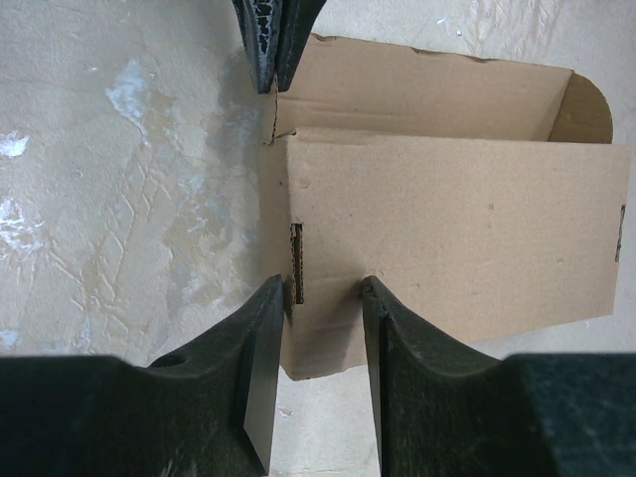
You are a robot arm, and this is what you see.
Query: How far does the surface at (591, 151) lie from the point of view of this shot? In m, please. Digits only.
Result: 0.185
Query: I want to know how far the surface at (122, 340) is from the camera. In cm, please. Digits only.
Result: 17.2
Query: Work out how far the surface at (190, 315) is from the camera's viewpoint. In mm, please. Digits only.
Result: 181
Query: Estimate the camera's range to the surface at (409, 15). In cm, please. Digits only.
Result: 19.8
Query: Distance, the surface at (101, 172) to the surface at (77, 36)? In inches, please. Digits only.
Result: 2.1
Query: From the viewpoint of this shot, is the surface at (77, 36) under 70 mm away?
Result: nope
